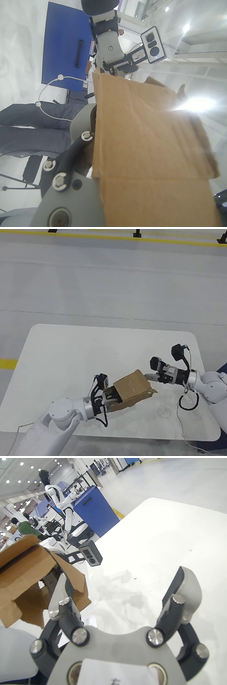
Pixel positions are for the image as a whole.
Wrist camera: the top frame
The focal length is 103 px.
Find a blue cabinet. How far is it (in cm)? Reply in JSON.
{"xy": [62, 42], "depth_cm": 51.5}
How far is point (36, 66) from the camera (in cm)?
40.2
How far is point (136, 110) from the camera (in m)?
0.079
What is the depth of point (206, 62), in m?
4.110
